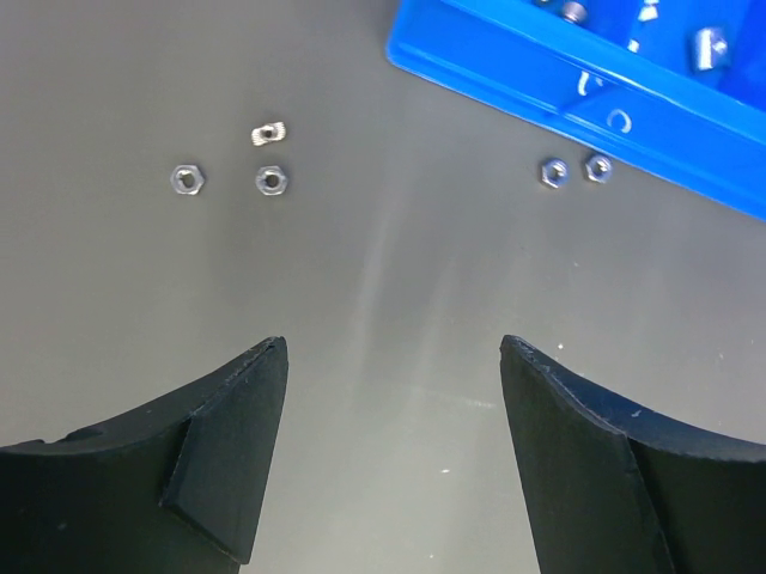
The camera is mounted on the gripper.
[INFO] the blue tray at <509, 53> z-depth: 0.176 metres.
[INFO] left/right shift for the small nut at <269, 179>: 0.059 metres to the left.
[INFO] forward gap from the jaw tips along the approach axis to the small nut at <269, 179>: 0.102 metres.
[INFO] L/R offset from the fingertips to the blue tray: 0.044 metres to the right.
